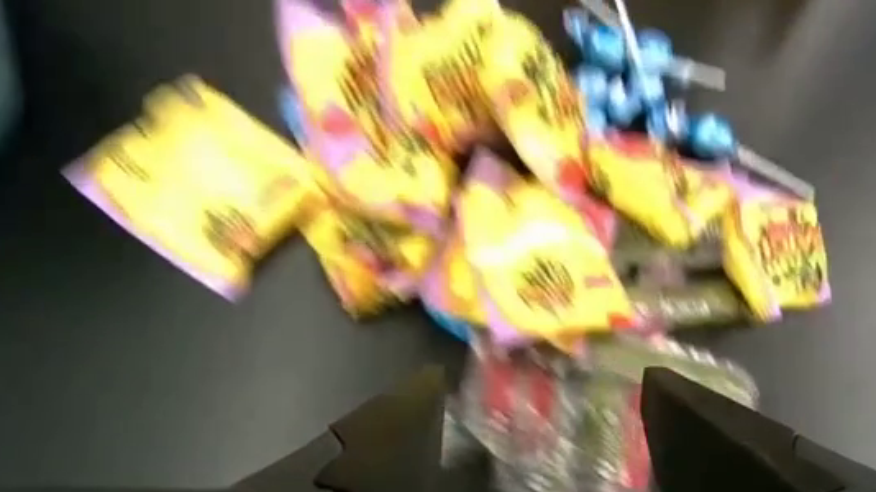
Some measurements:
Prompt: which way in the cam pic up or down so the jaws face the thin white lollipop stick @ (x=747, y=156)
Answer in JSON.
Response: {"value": "up"}

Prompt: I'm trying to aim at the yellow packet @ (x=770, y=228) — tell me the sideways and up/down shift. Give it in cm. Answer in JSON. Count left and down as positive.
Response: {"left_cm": -12.2, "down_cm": -0.1}

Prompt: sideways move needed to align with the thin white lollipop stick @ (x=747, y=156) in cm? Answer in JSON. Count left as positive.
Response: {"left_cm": -13.5}

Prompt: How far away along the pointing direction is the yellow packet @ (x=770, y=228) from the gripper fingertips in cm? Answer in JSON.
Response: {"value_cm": 15.6}

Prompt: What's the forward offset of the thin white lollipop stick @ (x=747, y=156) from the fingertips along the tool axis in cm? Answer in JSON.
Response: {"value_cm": 22.0}

